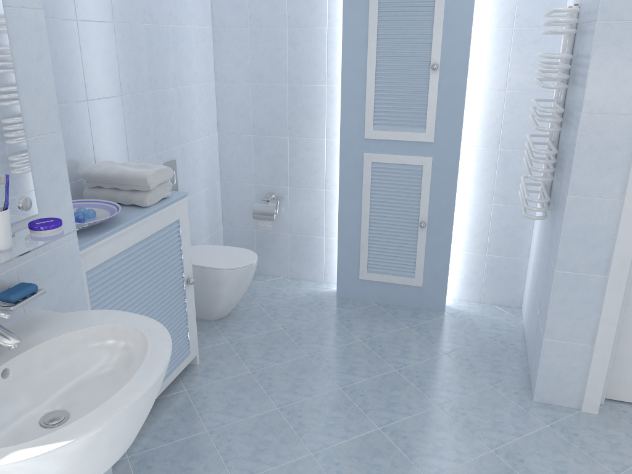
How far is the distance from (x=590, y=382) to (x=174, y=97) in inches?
102

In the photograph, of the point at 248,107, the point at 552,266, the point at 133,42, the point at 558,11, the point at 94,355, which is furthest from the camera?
the point at 248,107

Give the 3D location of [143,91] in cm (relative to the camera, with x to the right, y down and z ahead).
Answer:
(-89, -76, 284)

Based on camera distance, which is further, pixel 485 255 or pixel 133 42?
pixel 485 255

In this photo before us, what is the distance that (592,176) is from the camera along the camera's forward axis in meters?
2.19

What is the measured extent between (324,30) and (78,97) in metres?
1.54

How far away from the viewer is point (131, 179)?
2264mm

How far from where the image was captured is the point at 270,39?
339 cm

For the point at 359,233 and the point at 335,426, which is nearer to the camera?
the point at 335,426

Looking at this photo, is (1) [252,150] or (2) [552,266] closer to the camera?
(2) [552,266]

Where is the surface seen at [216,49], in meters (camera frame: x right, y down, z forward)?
(-0.64, -1.20, 3.51)

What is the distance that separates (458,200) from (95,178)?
2.10m

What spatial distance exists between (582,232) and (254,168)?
213 centimetres

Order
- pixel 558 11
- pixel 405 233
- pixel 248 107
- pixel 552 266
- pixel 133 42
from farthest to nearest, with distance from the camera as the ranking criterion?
pixel 248 107 > pixel 405 233 > pixel 133 42 > pixel 552 266 > pixel 558 11

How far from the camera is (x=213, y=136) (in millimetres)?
3634

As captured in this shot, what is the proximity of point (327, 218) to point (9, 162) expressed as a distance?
7.85 ft

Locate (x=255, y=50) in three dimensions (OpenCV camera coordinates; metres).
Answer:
(-0.38, -1.17, 3.44)

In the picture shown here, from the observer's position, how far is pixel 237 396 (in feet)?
8.52

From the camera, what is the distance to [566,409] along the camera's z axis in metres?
2.52

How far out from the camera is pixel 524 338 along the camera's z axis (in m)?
3.13

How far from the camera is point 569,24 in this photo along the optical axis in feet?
7.86

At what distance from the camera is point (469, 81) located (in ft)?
10.3

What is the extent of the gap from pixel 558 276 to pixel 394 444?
100cm
